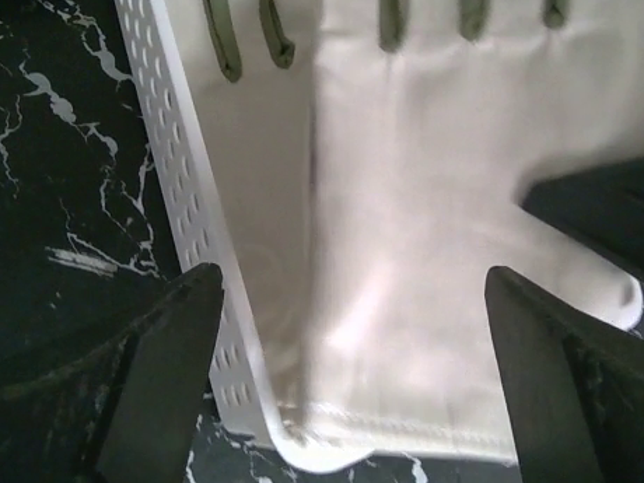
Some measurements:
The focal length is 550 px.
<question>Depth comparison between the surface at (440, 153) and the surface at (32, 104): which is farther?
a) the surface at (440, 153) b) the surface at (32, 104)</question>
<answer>b</answer>
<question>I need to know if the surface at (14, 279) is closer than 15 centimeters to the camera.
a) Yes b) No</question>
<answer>b</answer>
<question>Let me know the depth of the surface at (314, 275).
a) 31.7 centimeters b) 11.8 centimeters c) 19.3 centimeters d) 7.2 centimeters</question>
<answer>c</answer>
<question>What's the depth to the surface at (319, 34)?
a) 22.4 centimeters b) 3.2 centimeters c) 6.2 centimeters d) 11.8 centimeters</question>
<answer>a</answer>
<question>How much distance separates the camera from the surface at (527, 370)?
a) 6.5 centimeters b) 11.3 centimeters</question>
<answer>b</answer>
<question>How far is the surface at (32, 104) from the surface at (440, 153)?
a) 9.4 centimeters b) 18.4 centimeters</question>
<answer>b</answer>
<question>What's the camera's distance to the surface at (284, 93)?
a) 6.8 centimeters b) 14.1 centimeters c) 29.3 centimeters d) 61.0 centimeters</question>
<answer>c</answer>
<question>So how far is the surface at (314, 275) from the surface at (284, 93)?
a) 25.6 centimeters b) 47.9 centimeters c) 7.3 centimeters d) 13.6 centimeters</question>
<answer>d</answer>
